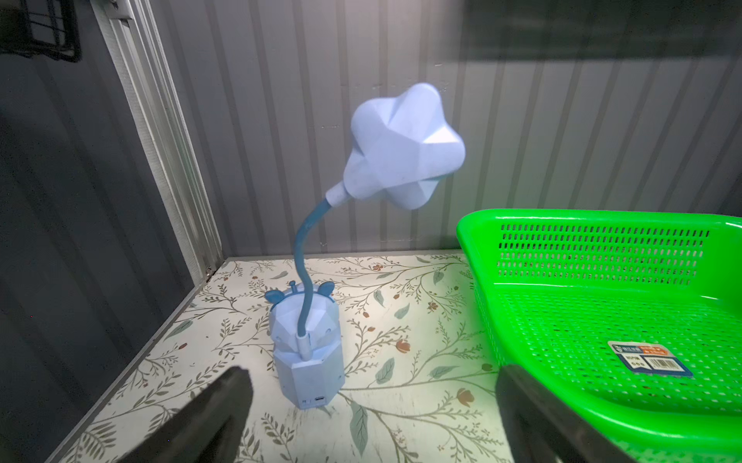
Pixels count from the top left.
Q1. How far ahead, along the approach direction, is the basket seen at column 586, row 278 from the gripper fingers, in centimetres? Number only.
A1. 21.8

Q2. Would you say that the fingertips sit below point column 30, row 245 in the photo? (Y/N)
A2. Y

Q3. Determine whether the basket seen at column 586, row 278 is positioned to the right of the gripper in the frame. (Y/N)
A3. Y

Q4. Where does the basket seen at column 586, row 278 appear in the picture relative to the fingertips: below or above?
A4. above

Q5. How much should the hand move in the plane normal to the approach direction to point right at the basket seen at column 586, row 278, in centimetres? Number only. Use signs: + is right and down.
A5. [28.6, 12.1]

